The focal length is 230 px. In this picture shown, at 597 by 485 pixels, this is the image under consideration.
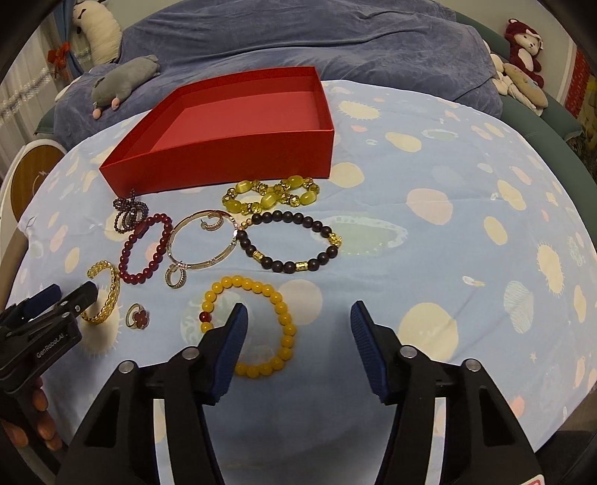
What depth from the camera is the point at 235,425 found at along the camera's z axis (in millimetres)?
102

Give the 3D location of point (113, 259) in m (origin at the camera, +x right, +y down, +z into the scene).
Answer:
(-0.173, 0.008, 0.163)

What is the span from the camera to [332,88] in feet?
1.081

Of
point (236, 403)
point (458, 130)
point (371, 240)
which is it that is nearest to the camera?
point (236, 403)

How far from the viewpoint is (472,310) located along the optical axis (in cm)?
12.9

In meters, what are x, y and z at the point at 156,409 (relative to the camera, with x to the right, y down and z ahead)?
(-0.093, 0.102, 0.102)

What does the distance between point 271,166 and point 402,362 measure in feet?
0.570

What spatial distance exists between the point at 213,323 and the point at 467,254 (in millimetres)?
198

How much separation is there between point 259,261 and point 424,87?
0.954 meters

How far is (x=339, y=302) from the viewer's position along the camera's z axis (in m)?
0.141

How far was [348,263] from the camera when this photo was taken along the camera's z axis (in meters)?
0.155

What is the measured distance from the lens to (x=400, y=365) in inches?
2.77

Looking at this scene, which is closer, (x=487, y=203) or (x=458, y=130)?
(x=487, y=203)

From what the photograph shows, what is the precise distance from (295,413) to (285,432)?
0.014 metres

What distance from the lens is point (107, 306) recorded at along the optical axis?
13.7 cm

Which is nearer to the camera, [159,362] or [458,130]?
[159,362]

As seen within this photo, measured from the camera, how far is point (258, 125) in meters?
0.260
